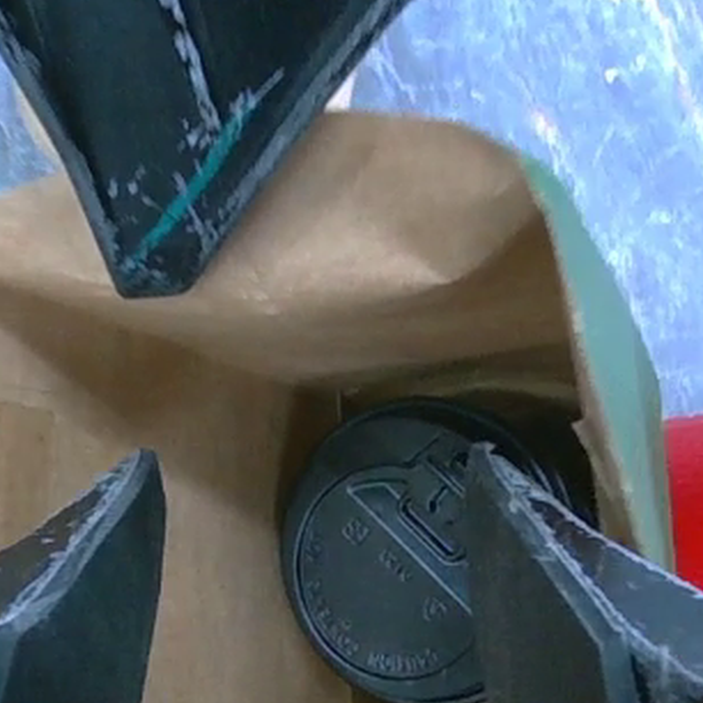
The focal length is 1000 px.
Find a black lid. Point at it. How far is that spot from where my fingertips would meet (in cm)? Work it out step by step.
Where the fingertips would meet: pixel (313, 476), depth: about 15.0 cm
Black lid: pixel (373, 550), depth: about 29.1 cm
Forward = object depth - fingertip depth = 29.1 - 15.0 = 14.1 cm
Right of the fingertips: about 1.6 cm
Down from the fingertips: about 3.8 cm
Distance = sqrt(forward^2 + right^2 + down^2) = sqrt(14.1^2 + 1.6^2 + 3.8^2) = 14.7 cm
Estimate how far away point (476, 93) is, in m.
0.461
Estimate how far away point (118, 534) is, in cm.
12.0
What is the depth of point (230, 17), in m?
0.129
